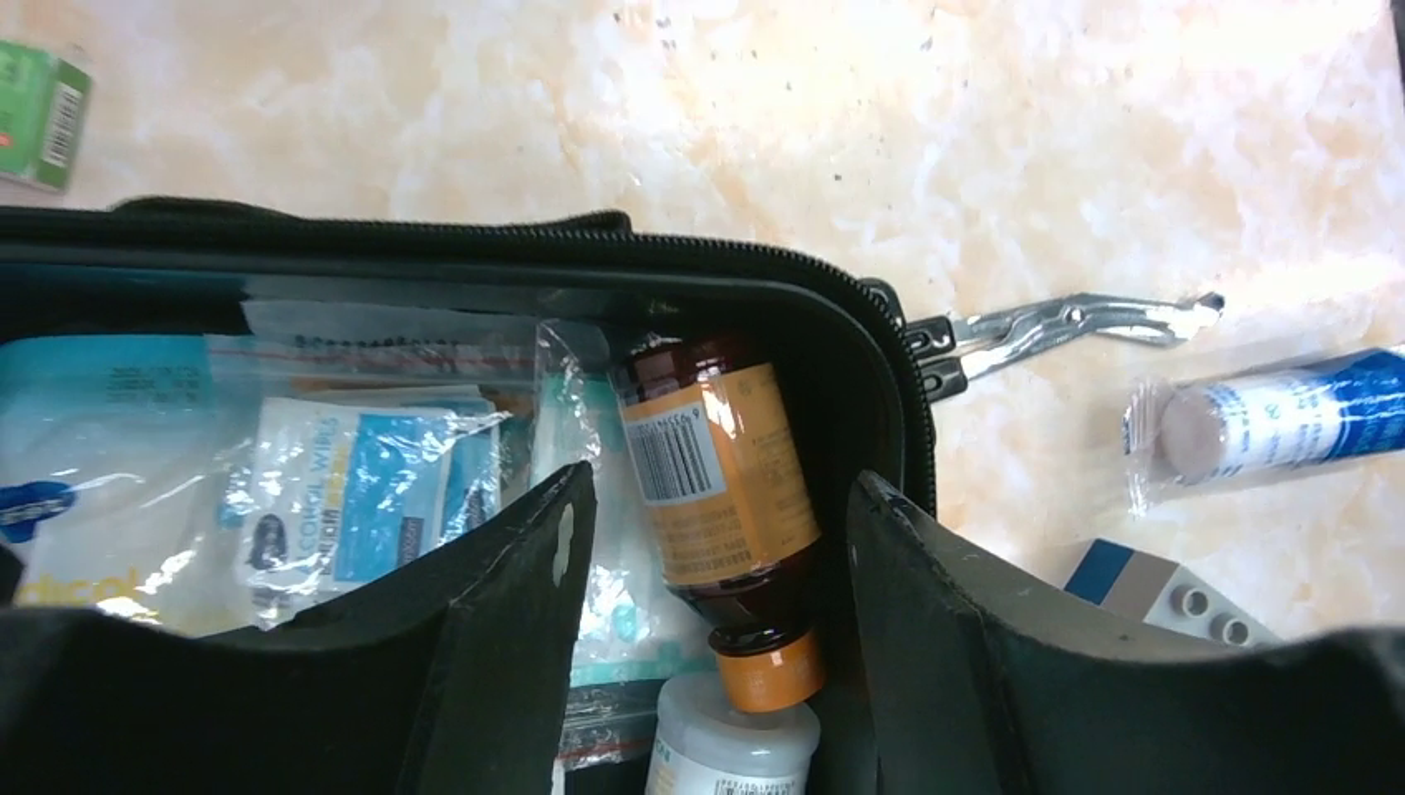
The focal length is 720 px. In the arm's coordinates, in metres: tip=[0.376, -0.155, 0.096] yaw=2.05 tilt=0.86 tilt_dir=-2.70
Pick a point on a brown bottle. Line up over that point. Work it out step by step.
Brown bottle: pixel (731, 449)
Where the gripper would land: (708, 475)
Offset right in the image ≈ 0.006 m
Offset up in the image ≈ 0.006 m
Image right, in the arm's axes = (cos(yaw), sin(yaw)) = (cos(2.05), sin(2.05)) = (-0.461, 0.887)
Image up, in the arm's axes = (-sin(yaw), cos(yaw)) = (-0.887, -0.461)
Move = offset right · image right + offset up · image up = 0.006 · (-0.461, 0.887) + 0.006 · (-0.887, -0.461) = (-0.008, 0.003) m
New position = tip + move = (0.376, -0.155) + (-0.008, 0.003) = (0.368, -0.152) m
Distance to move = √((-0.008)² + 0.003²) = 0.009 m
Lined up before the move (within 0.02 m)? 0.009 < 0.02, so yes
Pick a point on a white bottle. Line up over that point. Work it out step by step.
White bottle: pixel (731, 747)
Where the gripper would land: (708, 475)
Offset right in the image ≈ 0.007 m
Offset up in the image ≈ -0.070 m
Image right, in the arm's axes = (cos(yaw), sin(yaw)) = (cos(2.05), sin(2.05)) = (-0.461, 0.887)
Image up, in the arm's axes = (-sin(yaw), cos(yaw)) = (-0.887, -0.461)
Move = offset right · image right + offset up · image up = 0.007 · (-0.461, 0.887) + (-0.070) · (-0.887, -0.461) = (0.059, 0.038) m
New position = tip + move = (0.376, -0.155) + (0.059, 0.038) = (0.435, -0.117) m
Distance to move = √(0.059² + 0.038²) = 0.070 m
Lined up before the move (within 0.02 m)? 0.070 ≥ 0.02, so no
